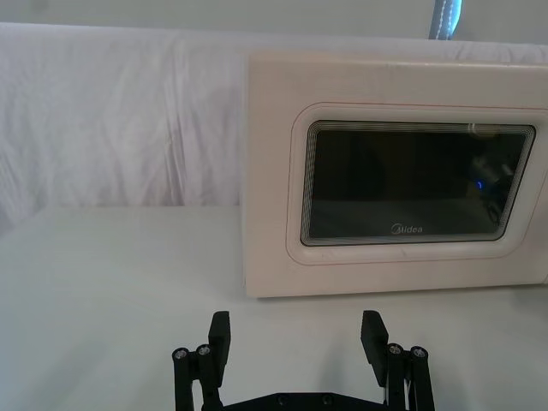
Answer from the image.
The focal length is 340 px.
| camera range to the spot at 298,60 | 0.271 m |
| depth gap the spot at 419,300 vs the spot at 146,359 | 0.078 m |
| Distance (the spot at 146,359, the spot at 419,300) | 0.291 m |
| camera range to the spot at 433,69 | 0.286 m |
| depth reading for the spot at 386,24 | 0.845 m |
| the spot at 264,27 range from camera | 0.824 m |
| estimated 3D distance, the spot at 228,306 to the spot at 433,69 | 0.305 m |
